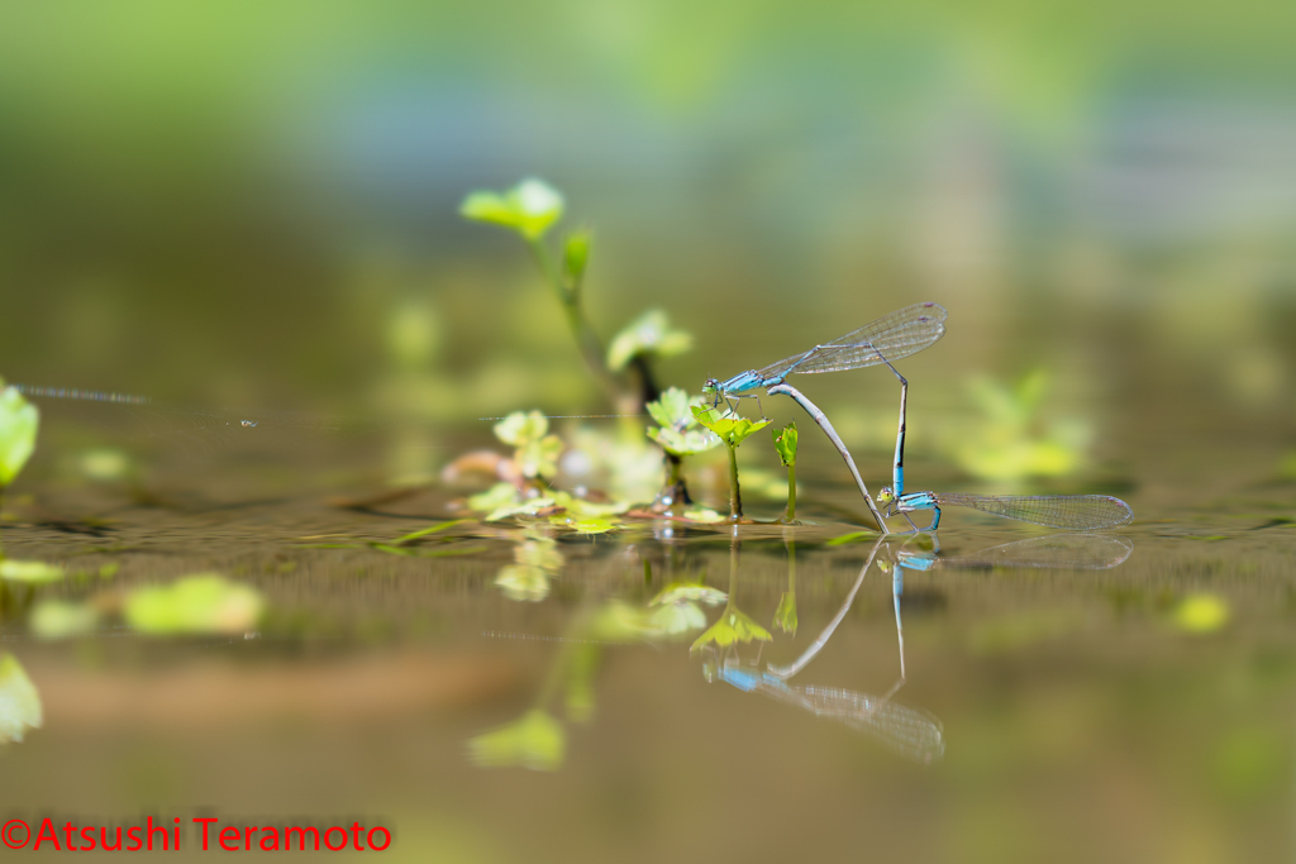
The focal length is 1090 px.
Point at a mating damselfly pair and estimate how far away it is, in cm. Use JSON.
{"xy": [895, 497], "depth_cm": 9.5}
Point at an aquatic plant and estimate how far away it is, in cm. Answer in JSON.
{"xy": [568, 289], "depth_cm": 11.4}
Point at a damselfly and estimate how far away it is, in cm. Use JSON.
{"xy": [846, 349], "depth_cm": 10.5}
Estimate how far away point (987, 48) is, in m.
0.128
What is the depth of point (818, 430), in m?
0.124
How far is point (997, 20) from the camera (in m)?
0.127
